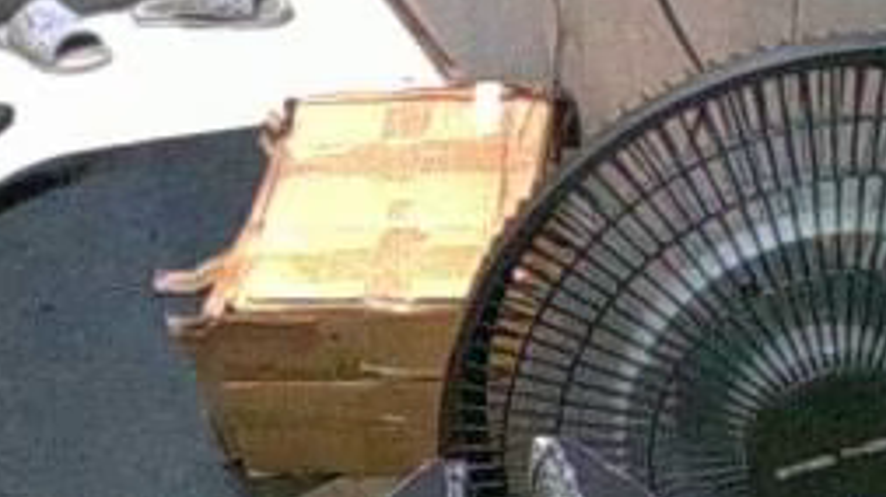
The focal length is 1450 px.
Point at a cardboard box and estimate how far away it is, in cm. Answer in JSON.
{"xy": [320, 341], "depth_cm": 120.7}
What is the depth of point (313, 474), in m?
1.314
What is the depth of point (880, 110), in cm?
55.9
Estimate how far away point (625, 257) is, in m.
0.594
